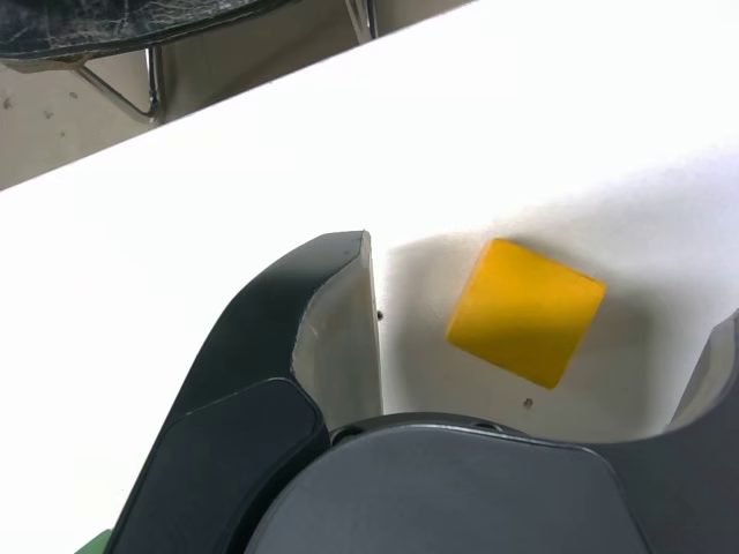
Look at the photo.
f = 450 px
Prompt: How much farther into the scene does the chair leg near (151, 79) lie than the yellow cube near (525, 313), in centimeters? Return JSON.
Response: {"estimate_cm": 82.2}

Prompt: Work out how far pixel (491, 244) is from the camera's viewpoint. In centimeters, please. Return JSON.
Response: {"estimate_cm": 16.8}

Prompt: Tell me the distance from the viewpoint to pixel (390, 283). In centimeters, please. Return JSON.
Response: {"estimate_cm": 19.8}

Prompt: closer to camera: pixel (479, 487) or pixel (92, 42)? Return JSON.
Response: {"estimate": "pixel (479, 487)"}

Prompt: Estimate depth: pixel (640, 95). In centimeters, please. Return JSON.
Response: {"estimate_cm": 17.6}

